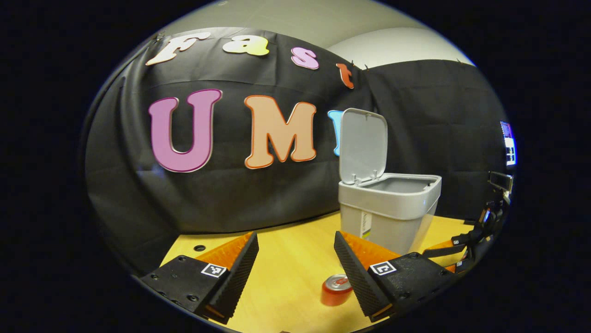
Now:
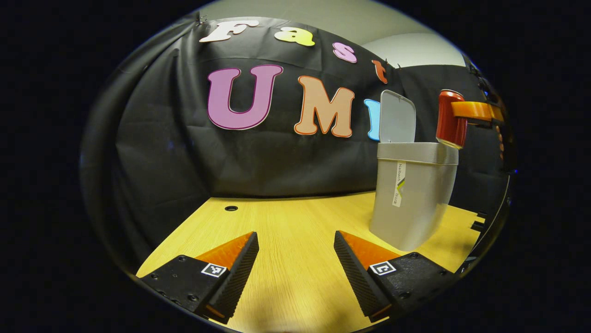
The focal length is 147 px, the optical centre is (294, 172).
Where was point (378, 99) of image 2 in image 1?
[343, 109]
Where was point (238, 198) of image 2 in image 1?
[205, 235]
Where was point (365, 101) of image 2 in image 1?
[329, 112]
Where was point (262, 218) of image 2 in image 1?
hidden
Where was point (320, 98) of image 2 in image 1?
[273, 121]
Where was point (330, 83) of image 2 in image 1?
[286, 99]
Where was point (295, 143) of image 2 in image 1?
[250, 178]
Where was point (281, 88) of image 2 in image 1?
[226, 115]
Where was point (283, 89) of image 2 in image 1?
[229, 116]
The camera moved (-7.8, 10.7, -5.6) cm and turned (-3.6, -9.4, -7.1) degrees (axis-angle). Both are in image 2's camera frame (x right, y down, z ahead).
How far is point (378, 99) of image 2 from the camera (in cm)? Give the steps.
In image 1: (343, 109)
Lens distortion: too large to triangulate
Depth by eye ≈ 68.5 cm
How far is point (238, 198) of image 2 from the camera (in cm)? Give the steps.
In image 1: (205, 235)
Lens distortion: too large to triangulate
Depth by eye ≈ 64.4 cm
